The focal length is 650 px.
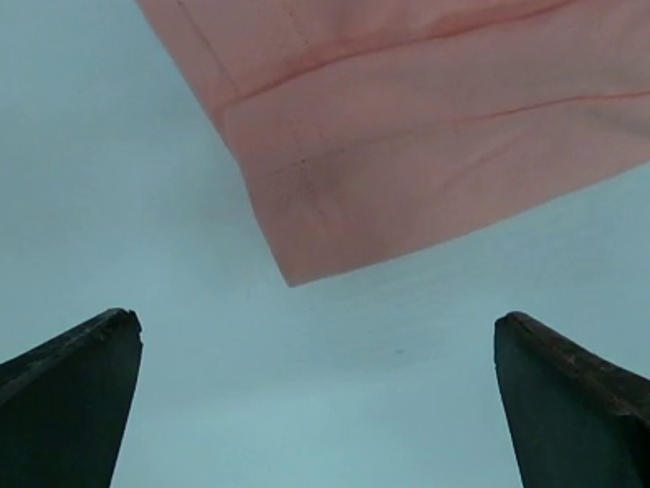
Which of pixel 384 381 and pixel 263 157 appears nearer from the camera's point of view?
pixel 263 157

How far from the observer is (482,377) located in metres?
0.236

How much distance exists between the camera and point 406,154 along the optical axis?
191mm

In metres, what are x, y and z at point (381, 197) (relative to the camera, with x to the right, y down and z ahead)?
(0.017, -0.014, 0.199)

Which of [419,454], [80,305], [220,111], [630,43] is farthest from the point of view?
[419,454]

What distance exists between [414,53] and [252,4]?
0.045 m

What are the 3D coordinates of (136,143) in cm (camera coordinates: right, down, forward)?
(-5.8, -3.1, 20.0)

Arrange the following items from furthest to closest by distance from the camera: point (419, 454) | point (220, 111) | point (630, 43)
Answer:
1. point (419, 454)
2. point (220, 111)
3. point (630, 43)

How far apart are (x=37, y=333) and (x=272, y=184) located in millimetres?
117

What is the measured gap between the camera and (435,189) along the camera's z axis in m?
0.196

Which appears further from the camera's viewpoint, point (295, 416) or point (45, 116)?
point (295, 416)

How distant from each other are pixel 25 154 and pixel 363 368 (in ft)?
0.447

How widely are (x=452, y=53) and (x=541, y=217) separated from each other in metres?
0.059

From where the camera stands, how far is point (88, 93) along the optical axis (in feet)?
0.632

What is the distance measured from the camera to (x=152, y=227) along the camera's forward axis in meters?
0.216

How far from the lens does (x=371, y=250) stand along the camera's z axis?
0.691 ft

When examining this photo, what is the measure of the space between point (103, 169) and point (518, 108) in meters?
0.128

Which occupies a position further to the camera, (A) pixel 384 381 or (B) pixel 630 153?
(A) pixel 384 381

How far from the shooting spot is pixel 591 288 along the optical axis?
210mm

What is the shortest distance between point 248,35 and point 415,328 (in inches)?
4.44

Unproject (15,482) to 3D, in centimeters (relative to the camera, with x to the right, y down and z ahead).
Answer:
(-4.4, 3.4, 9.3)

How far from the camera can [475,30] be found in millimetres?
169

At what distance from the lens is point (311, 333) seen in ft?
0.766
